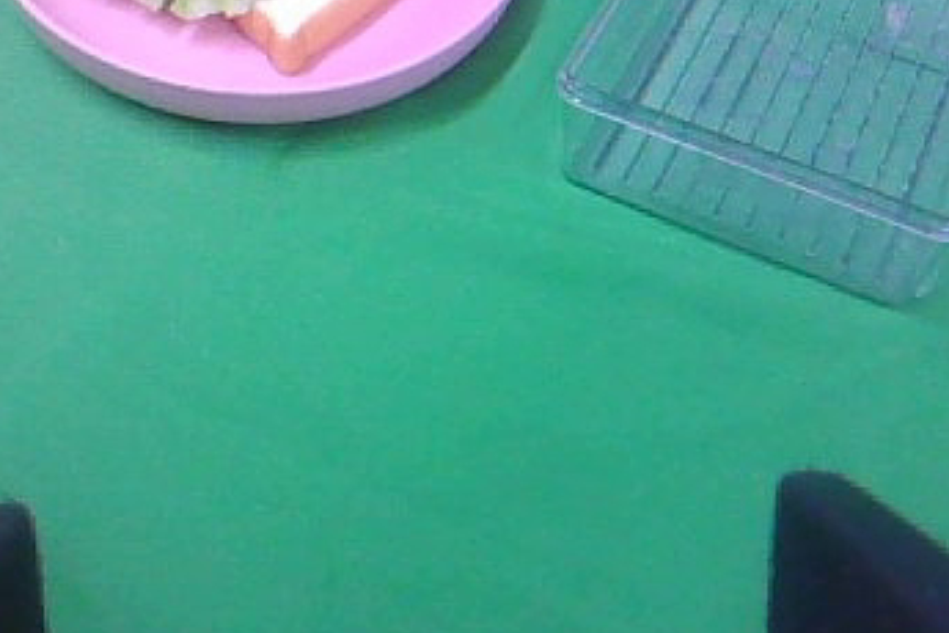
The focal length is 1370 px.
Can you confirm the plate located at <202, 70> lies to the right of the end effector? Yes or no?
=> no
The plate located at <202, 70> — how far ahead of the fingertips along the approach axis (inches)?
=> 14.7 inches
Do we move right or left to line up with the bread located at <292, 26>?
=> left
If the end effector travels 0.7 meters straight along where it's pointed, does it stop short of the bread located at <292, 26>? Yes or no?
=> no
